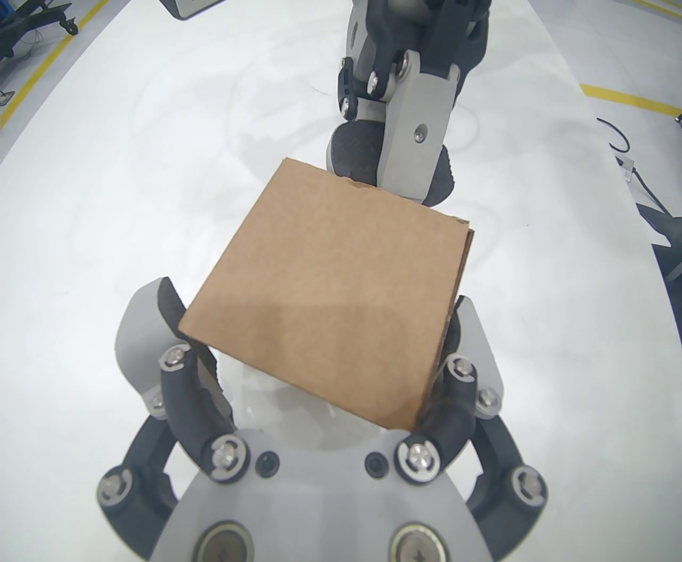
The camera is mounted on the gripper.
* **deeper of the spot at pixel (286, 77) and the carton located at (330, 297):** spot at pixel (286, 77)
